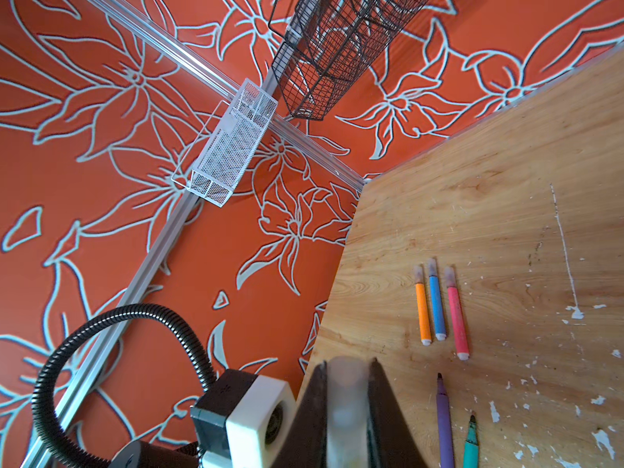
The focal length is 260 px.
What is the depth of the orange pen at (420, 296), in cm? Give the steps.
Actual span ≈ 13.7 cm
Opposite edges: (416, 265), (427, 345)
Span in the image = sqrt((427 - 416)^2 + (345 - 265)^2) = 81 px
Depth = focal length * actual span / span in the image = 260 * 13.7 / 81 = 44.0 cm
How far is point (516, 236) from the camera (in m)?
0.38
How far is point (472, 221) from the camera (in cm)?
45.3
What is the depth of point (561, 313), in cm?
29.5
